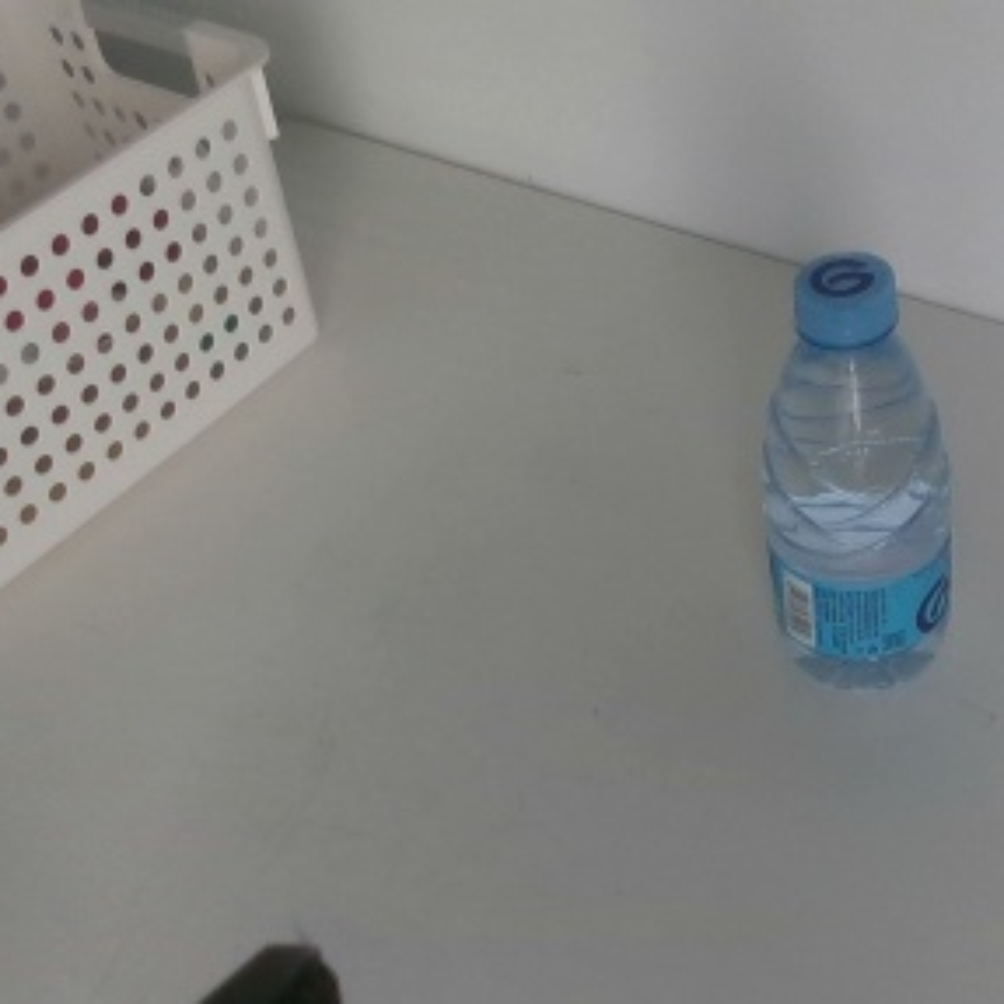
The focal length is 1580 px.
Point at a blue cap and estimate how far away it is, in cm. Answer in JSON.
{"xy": [841, 292], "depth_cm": 48.6}
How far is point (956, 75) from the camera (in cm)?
65.7
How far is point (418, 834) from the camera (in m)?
0.570
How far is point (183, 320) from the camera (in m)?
0.693
